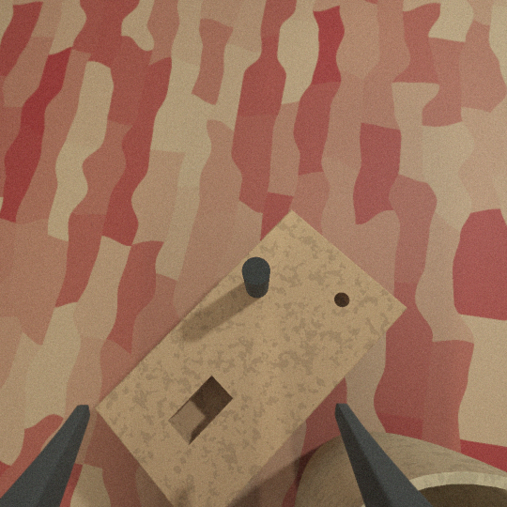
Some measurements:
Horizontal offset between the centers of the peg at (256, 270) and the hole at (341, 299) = 0.036 m
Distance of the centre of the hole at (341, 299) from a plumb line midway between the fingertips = 0.058 m
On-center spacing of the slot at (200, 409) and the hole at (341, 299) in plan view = 0.073 m
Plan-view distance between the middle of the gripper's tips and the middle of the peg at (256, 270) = 0.042 m
